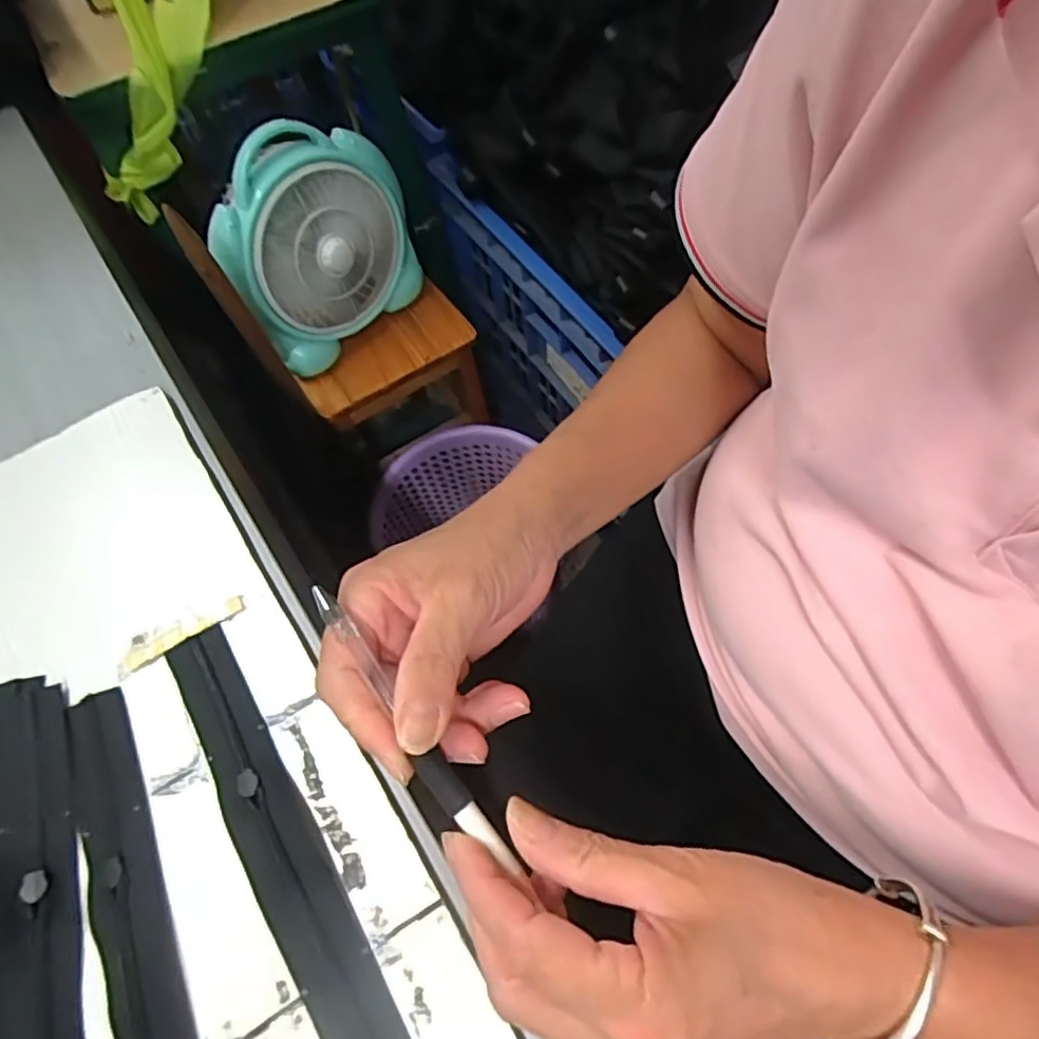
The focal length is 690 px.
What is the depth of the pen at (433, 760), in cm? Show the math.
Opposite edges: (312, 586), (511, 874)
True span across the view ≈ 13.2 cm
Span in the image = √((511 − 312)² + (874 − 586)²) = 350 px
Depth = focal length × true span / span in the image = 690 × 13.2 / 350 = 26.0 cm
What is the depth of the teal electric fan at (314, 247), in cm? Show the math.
Opposite edges: (248, 135), (374, 321)
True span across the view ≈ 26.2 cm
Span in the image = √((374 − 248)² + (321 − 135)²) = 225 px
Depth = focal length × true span / span in the image = 690 × 26.2 / 225 = 80.3 cm
